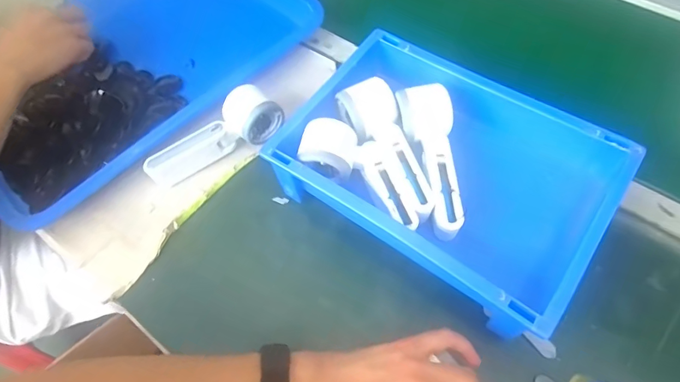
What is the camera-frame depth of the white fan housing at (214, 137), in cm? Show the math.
Edge pixels: (161, 186), (269, 99)
Real span across the view ≈ 16.8 cm
Apparent span = √((269 − 161)² + (186 − 99)²) = 139 px
Focal length ≈ 440 px
Distance = focal length × real span ÷ apparent span = 440 × 16.8 ÷ 139 = 53.2 cm
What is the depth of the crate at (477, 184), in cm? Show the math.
Edge pixels: (295, 114), (589, 264)
Real span across the view ≈ 34.1 cm
Apparent span = √((589 − 295)² + (264 − 114)²) = 330 px
Distance = focal length × real span ÷ apparent span = 440 × 34.1 ÷ 330 = 45.5 cm
